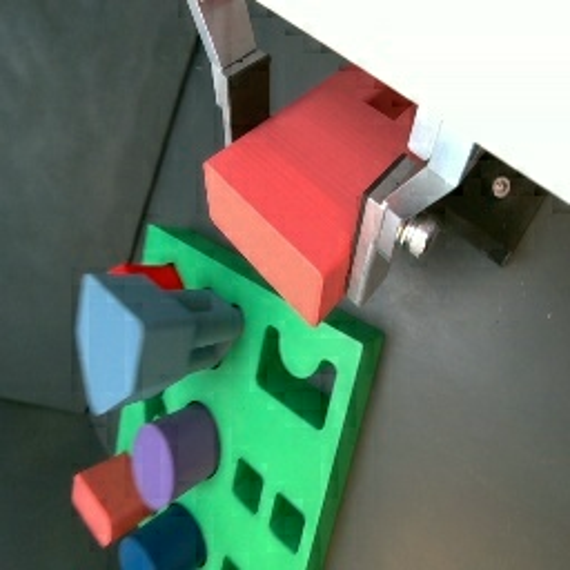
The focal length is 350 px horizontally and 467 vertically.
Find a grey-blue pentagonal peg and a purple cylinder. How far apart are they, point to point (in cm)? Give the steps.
Grey-blue pentagonal peg: at (136, 337), depth ≈ 19.4 cm
Purple cylinder: at (177, 453), depth ≈ 26.1 cm
Gap across the image ≈ 7.3 cm
Depth gap = 26.1 - 19.4 = 6.7 cm
Straight-line distance = √(gap across the image² + depth gap²) = √(7.3² + 6.7²) = 9.9 cm
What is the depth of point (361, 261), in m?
0.121
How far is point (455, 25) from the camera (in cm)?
6.0
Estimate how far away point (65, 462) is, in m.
0.450
